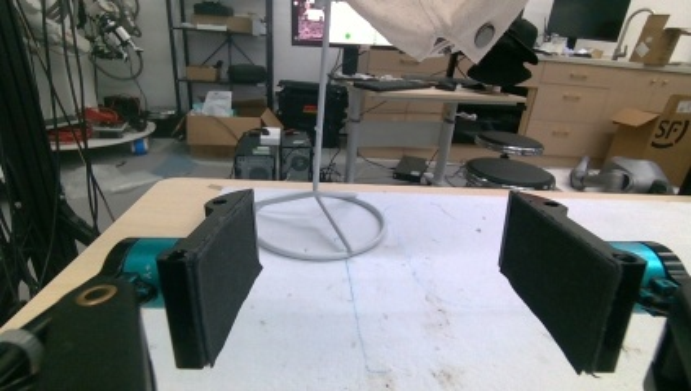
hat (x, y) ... (435, 25)
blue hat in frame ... N.
